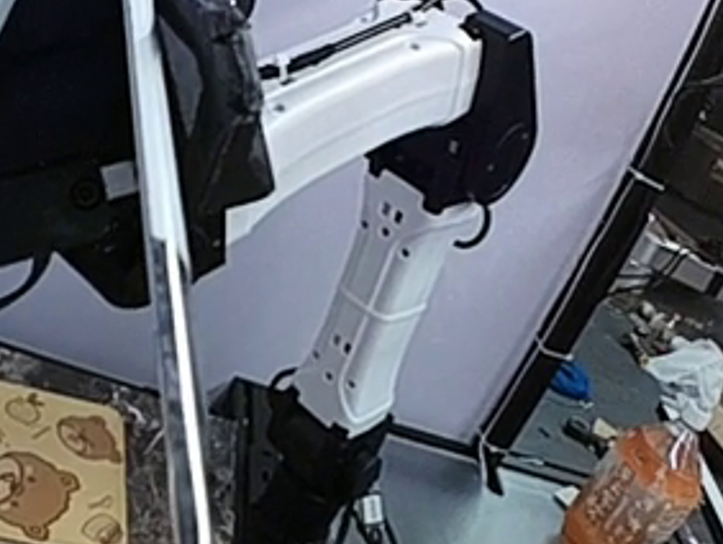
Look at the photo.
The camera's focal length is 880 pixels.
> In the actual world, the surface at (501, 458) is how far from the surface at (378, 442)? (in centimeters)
Roughly 35.8 cm
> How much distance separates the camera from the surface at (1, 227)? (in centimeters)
Roughly 19.6 cm
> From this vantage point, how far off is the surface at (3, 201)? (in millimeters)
Roughly 195 mm
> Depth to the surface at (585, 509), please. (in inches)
Roughly 34.0 in
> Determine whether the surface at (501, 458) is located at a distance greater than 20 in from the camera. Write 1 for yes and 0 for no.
1
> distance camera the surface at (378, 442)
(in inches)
Roughly 25.5 in
